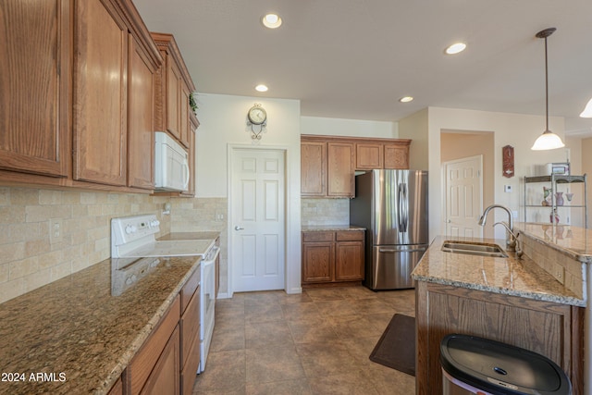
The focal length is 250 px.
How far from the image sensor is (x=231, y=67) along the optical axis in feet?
8.61

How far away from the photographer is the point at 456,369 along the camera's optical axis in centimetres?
97

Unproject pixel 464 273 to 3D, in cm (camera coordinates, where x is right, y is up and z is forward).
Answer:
(94, -42, 139)

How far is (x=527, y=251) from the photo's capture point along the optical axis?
1758 mm

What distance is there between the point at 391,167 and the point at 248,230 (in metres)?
2.54

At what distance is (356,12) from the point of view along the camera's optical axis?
6.06 ft

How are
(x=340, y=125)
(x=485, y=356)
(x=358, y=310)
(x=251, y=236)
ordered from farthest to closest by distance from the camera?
1. (x=340, y=125)
2. (x=251, y=236)
3. (x=358, y=310)
4. (x=485, y=356)

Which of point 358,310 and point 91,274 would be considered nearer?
point 91,274

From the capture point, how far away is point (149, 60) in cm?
169

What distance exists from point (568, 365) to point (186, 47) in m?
3.30

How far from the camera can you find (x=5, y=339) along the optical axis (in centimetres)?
75

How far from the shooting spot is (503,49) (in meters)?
2.30

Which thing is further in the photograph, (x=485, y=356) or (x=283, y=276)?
(x=283, y=276)

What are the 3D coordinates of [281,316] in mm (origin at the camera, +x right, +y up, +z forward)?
(-158, -1319, 2746)

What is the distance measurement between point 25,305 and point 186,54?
2.29 m

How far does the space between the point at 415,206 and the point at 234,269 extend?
8.92ft

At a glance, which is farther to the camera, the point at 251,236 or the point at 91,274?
the point at 251,236

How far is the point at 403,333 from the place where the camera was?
7.91ft

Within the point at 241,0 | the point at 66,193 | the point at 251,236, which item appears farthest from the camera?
the point at 251,236

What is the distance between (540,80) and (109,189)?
4283 mm

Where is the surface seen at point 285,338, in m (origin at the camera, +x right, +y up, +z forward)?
(-0.10, -1.32, 2.33)

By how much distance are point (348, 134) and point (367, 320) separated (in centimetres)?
295

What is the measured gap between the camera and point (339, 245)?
12.0ft
